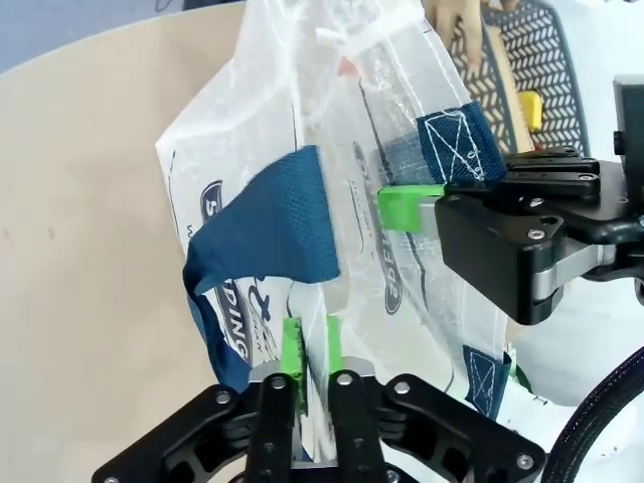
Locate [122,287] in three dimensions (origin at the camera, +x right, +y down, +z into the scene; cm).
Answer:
(-20.8, 4.2, 34.0)

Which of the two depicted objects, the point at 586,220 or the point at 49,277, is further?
the point at 49,277

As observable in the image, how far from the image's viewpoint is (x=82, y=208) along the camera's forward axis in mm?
314

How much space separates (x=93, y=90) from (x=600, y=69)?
35.87 inches

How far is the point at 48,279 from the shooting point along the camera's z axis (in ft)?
1.003

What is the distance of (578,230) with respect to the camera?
9.5 centimetres

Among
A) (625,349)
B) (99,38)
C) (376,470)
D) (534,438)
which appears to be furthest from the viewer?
(625,349)

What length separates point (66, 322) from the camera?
318mm

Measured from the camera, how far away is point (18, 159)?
27.7 cm

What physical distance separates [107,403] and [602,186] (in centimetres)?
46.9

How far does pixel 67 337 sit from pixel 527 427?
0.795 m

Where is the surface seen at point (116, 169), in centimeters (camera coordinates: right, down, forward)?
(-20.8, -7.8, 32.4)

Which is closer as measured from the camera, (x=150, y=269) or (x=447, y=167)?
(x=447, y=167)

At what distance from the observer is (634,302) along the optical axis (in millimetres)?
744

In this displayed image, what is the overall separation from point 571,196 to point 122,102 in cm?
38.2

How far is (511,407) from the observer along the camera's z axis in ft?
2.148

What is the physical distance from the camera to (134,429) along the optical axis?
35.8 cm

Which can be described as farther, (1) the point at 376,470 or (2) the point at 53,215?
(2) the point at 53,215

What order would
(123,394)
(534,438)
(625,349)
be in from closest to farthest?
(123,394), (534,438), (625,349)

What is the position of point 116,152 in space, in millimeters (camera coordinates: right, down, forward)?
(-208, -95, 321)

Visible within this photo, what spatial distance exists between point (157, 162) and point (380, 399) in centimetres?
32.8

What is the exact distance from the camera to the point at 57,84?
0.926ft

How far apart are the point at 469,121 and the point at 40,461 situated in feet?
1.841
